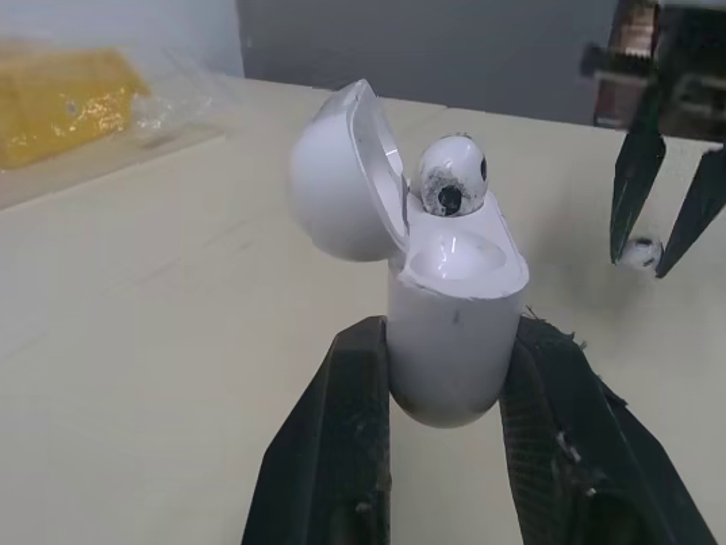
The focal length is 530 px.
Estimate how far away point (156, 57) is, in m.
0.519
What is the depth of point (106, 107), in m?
0.455
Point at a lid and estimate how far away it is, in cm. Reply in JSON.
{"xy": [349, 190], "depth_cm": 6.9}
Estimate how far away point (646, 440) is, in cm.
6.5
